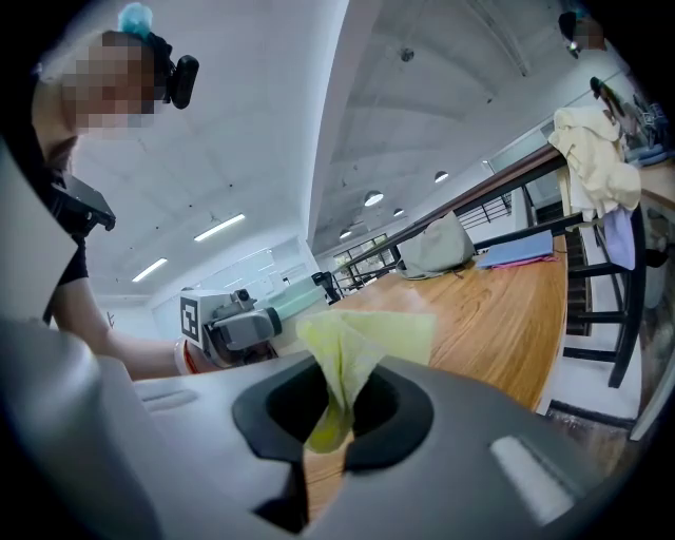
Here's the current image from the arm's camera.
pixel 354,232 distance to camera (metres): 6.38
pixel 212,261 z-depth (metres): 3.71
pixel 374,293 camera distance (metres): 0.77
